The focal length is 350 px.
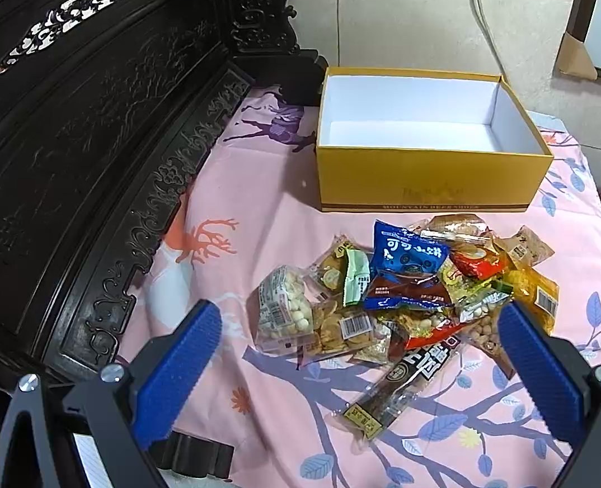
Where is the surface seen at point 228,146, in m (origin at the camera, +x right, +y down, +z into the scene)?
(-0.138, -0.178, 0.617)

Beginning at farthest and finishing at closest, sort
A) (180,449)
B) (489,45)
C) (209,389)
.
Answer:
(489,45) → (209,389) → (180,449)

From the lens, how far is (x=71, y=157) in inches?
12.33

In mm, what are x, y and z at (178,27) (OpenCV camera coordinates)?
(-206, -326, 436)

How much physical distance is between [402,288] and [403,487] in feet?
0.72

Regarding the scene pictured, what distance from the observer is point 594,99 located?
0.52m

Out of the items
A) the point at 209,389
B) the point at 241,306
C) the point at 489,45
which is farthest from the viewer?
the point at 489,45

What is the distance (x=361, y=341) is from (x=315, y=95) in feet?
1.65

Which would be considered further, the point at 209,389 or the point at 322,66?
the point at 322,66

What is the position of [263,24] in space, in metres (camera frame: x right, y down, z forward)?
(-0.083, -0.401, 0.545)

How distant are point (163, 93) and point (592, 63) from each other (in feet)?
2.63

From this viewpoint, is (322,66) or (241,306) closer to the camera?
(241,306)

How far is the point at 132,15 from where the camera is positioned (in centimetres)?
33.4

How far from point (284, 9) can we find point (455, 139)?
39.7 cm

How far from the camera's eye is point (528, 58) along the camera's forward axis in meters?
0.51

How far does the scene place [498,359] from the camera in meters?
0.34

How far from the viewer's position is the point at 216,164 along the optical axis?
1.919 ft

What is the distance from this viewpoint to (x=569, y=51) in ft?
1.42

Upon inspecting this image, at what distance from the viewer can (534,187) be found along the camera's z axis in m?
0.41

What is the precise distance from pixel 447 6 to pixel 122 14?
21.94 inches

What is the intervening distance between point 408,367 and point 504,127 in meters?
0.45

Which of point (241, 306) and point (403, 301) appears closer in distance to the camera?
point (403, 301)

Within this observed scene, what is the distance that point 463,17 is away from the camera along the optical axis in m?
0.49
